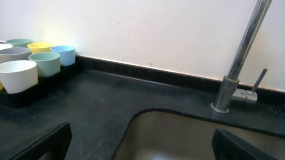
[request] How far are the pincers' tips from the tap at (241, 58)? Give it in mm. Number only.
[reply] 345
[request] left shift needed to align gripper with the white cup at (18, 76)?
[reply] Yes
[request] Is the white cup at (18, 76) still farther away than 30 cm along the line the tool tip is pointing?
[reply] No
